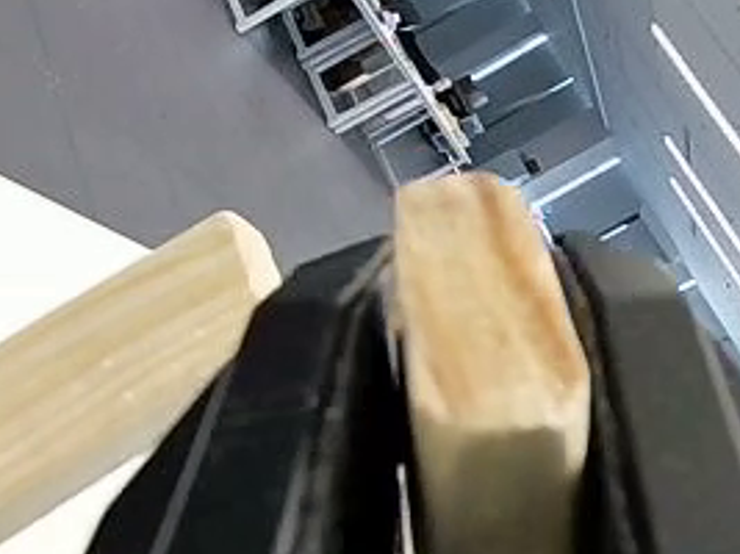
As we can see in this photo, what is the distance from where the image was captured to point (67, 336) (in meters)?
0.190

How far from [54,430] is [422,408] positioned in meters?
0.141

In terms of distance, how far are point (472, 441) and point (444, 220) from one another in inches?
0.96

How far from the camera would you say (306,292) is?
7.7 centimetres

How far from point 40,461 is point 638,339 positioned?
0.153m

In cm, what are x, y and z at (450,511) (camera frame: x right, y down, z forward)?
(0.6, 1.8, 6.6)

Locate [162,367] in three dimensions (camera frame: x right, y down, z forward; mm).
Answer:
(-40, 18, 180)

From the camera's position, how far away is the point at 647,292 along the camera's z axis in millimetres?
70

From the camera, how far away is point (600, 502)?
0.060 metres

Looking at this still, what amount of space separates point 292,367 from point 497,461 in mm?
18

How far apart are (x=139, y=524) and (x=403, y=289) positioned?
0.027m

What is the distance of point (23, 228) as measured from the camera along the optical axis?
1.782 ft

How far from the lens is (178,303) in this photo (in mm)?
182

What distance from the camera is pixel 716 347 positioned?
65mm

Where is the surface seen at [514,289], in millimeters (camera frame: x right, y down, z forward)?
(12, 1, 71)

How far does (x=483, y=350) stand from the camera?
6.6 centimetres

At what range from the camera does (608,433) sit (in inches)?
2.37
